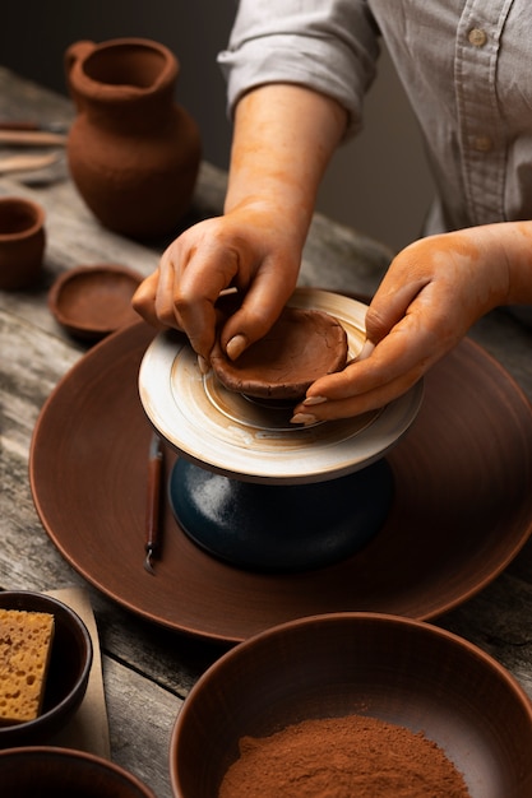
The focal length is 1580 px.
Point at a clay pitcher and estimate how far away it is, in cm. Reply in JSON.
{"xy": [132, 135], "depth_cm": 139.7}
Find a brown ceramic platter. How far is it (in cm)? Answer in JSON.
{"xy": [95, 300], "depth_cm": 134.1}
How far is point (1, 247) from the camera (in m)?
1.339
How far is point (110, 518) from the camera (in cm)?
110.7
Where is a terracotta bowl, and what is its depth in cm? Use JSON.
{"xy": [286, 357], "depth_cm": 105.0}
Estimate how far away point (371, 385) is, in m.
1.007
